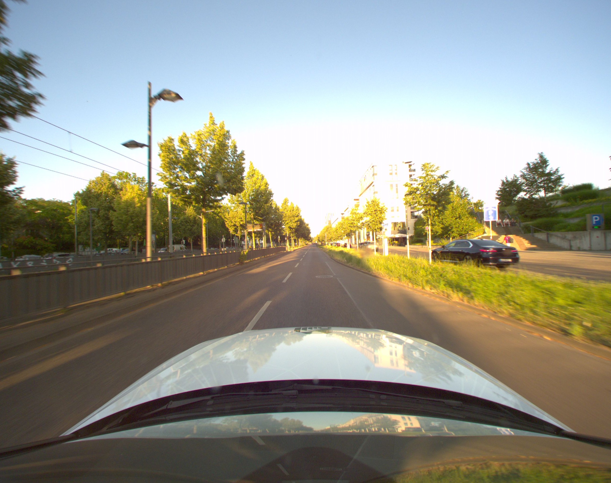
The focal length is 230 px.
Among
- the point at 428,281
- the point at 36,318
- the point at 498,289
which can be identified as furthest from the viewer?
the point at 428,281

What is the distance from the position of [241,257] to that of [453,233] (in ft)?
95.4

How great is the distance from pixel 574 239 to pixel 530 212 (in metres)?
7.37

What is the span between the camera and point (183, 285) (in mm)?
7962

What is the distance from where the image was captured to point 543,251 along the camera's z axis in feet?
60.6

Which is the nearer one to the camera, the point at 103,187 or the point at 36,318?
the point at 36,318

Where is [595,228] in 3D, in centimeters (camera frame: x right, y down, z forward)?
(2348, -91, 1879)

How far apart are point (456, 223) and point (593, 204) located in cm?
1189

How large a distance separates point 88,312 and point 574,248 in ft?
104

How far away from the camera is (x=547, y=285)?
5199 millimetres

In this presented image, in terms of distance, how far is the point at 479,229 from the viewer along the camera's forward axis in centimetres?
2845

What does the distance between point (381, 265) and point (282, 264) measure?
7701 millimetres

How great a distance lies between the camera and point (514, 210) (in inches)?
1274

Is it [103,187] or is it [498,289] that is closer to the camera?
[498,289]

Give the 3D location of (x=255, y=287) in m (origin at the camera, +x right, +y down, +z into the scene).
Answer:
(-1.86, 1.61, 7.87)

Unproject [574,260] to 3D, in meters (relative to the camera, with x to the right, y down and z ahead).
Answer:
(14.88, 1.13, 12.87)

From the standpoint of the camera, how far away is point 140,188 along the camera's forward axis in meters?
21.8

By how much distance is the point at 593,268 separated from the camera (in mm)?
10135

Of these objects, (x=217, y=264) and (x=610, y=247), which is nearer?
(x=217, y=264)

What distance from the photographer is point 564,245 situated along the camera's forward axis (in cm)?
2087

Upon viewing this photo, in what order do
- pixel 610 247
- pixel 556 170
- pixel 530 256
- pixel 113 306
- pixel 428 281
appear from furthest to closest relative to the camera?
pixel 556 170
pixel 610 247
pixel 530 256
pixel 428 281
pixel 113 306

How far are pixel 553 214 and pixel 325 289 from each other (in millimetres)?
32472

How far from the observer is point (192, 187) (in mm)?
10826
